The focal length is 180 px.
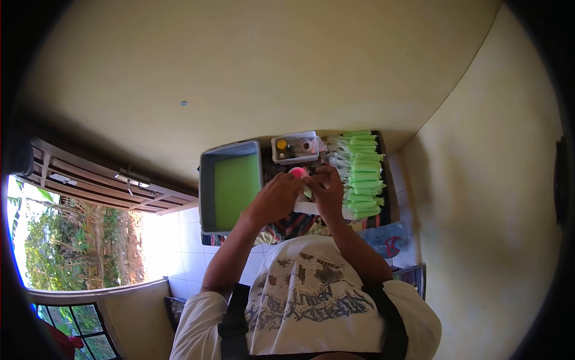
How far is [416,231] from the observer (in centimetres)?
97.0

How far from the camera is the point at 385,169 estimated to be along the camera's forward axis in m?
0.789

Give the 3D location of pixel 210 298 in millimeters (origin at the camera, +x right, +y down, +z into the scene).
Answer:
(-156, 235, 292)

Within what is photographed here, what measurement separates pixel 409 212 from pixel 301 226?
31.88 inches

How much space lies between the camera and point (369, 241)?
1139mm

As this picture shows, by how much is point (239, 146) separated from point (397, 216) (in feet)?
2.618

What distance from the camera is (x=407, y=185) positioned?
104.5cm

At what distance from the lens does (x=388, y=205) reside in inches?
29.66

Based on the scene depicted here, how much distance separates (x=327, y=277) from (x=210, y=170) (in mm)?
728

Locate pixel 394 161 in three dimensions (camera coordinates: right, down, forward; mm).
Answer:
(764, -147, 1162)

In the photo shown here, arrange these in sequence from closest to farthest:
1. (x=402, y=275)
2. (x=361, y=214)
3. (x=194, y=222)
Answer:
(x=361, y=214) → (x=402, y=275) → (x=194, y=222)

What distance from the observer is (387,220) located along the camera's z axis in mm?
742

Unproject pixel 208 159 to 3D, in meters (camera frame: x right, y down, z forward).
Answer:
(-0.384, -0.108, 0.825)

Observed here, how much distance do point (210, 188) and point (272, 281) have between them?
0.647 meters

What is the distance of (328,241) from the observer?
498 millimetres

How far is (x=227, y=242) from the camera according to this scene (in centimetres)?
35.9

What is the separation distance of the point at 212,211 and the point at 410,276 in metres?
1.309

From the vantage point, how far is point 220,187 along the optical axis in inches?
34.59

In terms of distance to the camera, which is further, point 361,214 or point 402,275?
point 402,275

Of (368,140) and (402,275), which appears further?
(402,275)

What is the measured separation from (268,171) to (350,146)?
400mm

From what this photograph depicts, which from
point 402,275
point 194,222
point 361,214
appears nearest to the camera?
point 361,214
